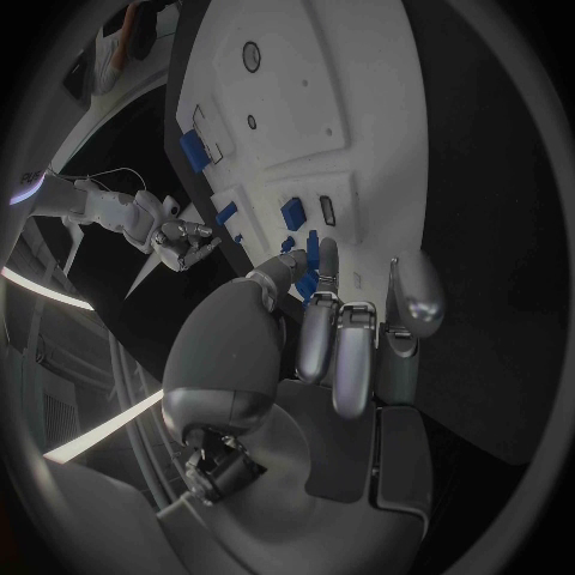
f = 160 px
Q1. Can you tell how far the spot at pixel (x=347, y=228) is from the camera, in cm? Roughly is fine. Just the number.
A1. 13

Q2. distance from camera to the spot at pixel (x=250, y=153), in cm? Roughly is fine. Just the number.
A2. 17

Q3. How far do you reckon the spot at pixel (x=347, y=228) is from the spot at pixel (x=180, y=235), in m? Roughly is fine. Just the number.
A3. 0.41

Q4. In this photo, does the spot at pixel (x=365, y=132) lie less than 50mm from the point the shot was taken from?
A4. No

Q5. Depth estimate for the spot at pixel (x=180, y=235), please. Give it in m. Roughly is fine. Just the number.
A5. 0.36

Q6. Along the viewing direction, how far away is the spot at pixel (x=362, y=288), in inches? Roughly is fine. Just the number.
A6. 7

